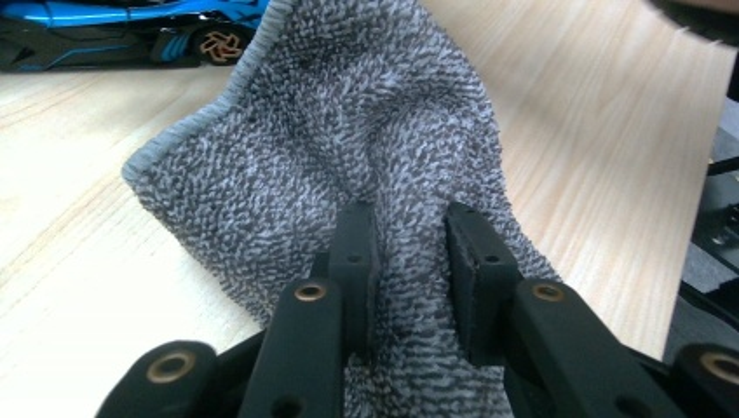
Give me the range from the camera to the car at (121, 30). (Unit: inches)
5.5 inches
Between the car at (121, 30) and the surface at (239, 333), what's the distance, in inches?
4.8 inches
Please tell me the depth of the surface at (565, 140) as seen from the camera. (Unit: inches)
7.8 inches
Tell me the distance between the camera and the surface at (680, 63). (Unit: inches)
9.8 inches
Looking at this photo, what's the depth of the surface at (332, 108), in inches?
3.8 inches
